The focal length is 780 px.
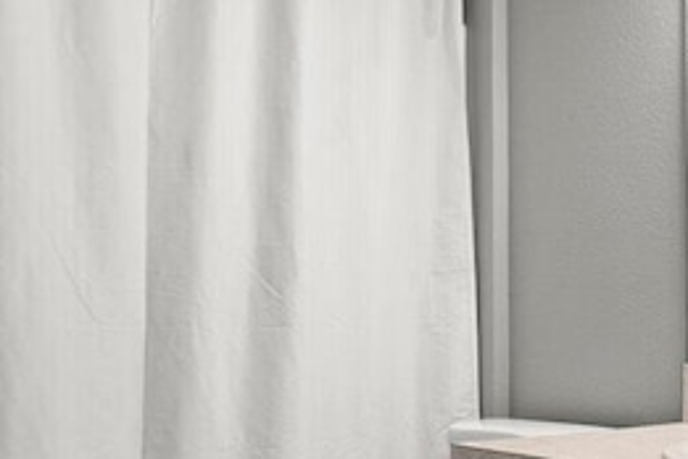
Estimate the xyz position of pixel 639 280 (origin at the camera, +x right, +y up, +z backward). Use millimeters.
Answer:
(594, -98, -1508)

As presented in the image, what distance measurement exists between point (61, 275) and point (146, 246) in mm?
156

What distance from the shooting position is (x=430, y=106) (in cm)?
191

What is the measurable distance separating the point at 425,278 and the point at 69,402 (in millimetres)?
766

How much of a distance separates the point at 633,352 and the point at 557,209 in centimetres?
40

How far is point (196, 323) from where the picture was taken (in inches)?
61.7

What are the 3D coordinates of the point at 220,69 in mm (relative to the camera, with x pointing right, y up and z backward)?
(-215, 293, -1666)

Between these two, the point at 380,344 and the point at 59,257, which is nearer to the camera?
the point at 59,257

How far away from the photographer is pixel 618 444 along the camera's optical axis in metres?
1.02

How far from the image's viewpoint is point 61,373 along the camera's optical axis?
4.75ft

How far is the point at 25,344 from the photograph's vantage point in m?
1.43

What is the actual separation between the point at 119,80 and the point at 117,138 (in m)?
0.10

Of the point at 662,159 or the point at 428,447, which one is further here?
the point at 428,447

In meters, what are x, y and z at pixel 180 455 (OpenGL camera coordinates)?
(-0.29, -0.42, -1.53)

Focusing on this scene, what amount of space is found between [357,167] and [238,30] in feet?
1.13

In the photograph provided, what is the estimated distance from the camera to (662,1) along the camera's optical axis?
1519 mm

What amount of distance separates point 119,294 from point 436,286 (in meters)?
0.67

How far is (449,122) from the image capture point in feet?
6.27

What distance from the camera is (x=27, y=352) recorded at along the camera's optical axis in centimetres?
143

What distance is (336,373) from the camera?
1686 millimetres
